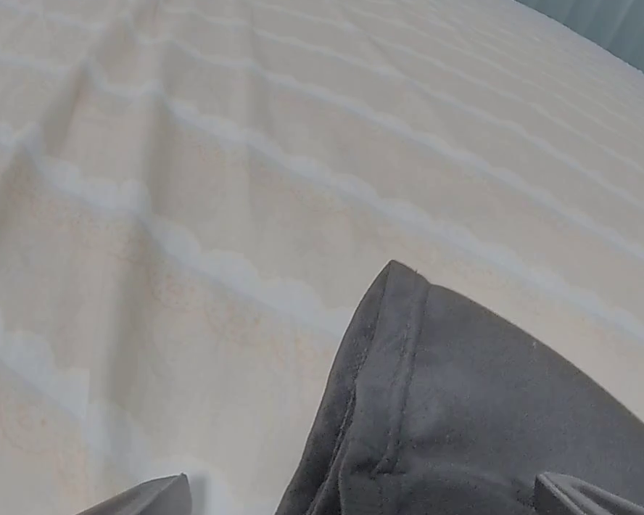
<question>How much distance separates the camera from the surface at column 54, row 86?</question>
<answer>Approximately 21.9 cm.</answer>
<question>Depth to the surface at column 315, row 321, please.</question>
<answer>Roughly 14.4 cm.</answer>
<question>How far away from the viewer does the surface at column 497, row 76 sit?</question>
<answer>Roughly 35.7 cm from the viewpoint.</answer>
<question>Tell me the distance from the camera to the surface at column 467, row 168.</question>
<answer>22.9 cm or so.</answer>
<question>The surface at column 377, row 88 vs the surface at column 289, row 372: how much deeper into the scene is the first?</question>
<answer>Approximately 14.5 cm.</answer>
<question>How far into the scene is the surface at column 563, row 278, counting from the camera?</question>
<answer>About 18.4 cm from the camera.</answer>
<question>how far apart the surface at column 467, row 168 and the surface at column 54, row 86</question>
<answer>28.0 cm or so.</answer>
